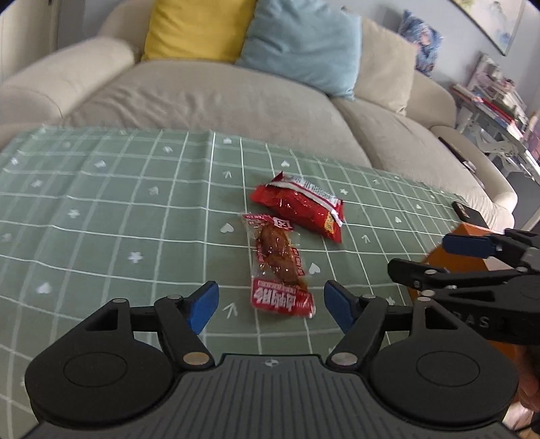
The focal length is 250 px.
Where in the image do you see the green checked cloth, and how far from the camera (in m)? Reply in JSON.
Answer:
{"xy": [101, 209], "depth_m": 0.244}

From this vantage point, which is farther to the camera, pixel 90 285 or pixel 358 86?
pixel 358 86

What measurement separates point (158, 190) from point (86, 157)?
0.148 metres

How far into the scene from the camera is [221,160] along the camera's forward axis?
36.6 cm

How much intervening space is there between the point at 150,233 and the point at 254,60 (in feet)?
2.449

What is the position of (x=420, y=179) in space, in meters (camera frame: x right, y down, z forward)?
(0.393, -0.122, 0.575)

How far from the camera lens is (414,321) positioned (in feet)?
0.240

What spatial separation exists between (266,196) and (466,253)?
0.234 metres

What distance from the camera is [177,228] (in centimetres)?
26.1

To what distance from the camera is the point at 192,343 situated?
0.220ft

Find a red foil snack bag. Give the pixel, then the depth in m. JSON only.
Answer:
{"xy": [300, 206], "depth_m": 0.304}

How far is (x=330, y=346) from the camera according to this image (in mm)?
217

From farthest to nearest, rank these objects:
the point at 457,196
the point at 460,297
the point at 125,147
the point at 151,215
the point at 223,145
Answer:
the point at 457,196
the point at 223,145
the point at 125,147
the point at 151,215
the point at 460,297

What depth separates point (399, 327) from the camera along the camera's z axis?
86 millimetres

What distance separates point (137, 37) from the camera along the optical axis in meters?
0.685

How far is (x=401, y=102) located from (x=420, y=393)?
121.5 cm

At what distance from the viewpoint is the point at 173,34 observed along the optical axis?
0.650 m

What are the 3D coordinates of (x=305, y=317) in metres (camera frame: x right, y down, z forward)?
(0.032, 0.089, 0.232)

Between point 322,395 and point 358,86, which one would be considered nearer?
point 322,395
